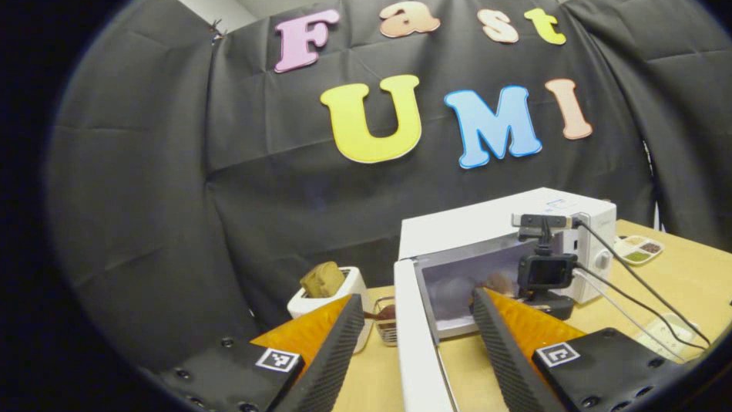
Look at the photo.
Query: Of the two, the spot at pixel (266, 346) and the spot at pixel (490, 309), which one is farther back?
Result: The spot at pixel (490, 309) sits farther back.
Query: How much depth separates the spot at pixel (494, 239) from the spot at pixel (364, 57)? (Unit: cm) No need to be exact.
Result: About 41 centimeters further away.
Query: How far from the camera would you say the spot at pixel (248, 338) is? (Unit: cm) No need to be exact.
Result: Roughly 74 centimeters from the viewpoint.
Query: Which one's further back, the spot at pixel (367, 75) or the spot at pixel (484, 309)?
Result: Farther: the spot at pixel (367, 75)
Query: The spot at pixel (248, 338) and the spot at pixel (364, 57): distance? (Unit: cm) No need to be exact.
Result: About 128 centimeters, straight-line.
